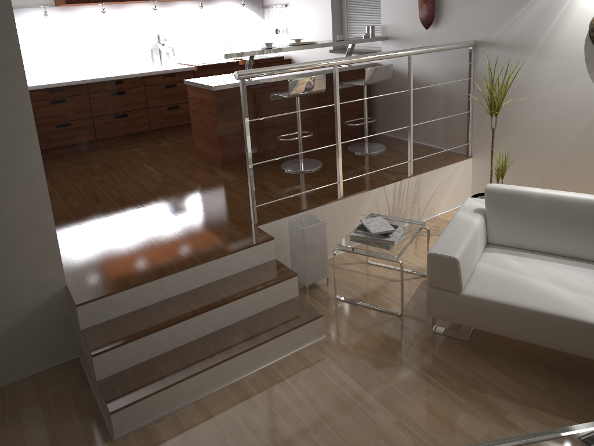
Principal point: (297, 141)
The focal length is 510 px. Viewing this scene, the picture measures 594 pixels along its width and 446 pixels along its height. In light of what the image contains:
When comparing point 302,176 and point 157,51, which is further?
point 157,51

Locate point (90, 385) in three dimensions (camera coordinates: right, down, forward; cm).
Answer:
(-109, 129, 269)

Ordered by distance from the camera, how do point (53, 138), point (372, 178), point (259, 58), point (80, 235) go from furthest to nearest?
point (259, 58) > point (53, 138) > point (372, 178) > point (80, 235)

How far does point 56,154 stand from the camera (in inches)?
216

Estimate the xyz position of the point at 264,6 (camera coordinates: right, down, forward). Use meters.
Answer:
(-0.45, -1.89, 7.10)

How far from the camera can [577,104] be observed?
378cm

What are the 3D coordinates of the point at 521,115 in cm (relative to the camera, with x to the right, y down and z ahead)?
(185, -21, 419)

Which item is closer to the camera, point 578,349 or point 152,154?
point 578,349

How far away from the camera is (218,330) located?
2.84 metres

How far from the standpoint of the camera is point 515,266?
2.83m

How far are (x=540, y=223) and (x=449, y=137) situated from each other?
77.4 inches

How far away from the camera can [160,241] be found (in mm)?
3297

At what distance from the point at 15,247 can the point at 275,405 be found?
1552 millimetres

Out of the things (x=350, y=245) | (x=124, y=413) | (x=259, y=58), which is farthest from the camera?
(x=259, y=58)

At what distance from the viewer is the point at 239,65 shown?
648 cm

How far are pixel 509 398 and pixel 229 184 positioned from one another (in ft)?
8.56

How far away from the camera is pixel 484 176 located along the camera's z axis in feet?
15.1

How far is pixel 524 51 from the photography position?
4060 millimetres

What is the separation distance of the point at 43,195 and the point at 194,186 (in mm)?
1713

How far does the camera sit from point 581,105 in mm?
3762

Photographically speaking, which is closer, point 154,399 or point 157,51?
point 154,399

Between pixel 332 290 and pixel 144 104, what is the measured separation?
347 centimetres

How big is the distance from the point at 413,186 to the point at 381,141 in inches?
43.7
